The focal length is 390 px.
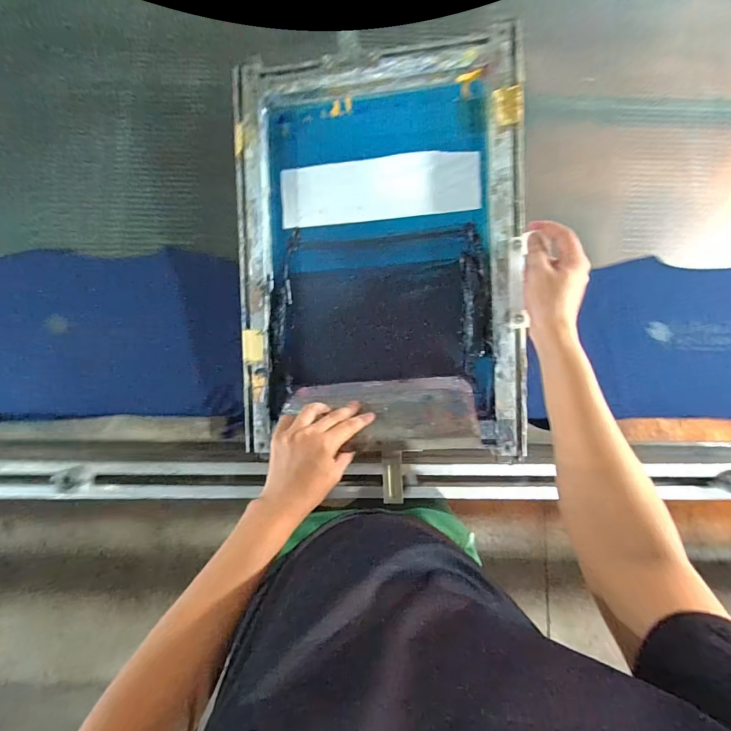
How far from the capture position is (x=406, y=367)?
0.58 metres

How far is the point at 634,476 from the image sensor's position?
364mm

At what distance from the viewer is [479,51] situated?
526 mm

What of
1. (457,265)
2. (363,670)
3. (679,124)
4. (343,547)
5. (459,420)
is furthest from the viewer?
(679,124)

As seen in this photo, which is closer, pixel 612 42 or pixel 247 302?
pixel 247 302

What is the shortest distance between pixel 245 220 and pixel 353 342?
241 mm

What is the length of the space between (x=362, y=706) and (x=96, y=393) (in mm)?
719

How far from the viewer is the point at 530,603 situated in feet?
4.36

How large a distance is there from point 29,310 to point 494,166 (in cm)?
77.4

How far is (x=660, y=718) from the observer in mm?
189

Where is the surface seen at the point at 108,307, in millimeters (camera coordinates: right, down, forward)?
(-465, -105, 709)

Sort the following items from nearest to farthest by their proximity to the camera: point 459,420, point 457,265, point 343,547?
point 343,547 < point 459,420 < point 457,265

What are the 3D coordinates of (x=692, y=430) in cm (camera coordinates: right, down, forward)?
(126.0, 25.0, 153.3)

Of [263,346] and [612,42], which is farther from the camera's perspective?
[612,42]

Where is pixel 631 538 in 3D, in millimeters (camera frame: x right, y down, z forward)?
(228, 149, 341)

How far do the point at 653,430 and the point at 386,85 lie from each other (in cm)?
153.3

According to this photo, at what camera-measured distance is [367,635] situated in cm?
26.0

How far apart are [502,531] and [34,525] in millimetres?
1707

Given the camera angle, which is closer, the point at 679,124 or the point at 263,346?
the point at 263,346

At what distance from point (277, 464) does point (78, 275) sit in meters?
0.54

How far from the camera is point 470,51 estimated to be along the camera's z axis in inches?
20.80

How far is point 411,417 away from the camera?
0.50 meters

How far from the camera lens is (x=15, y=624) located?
1.44 meters
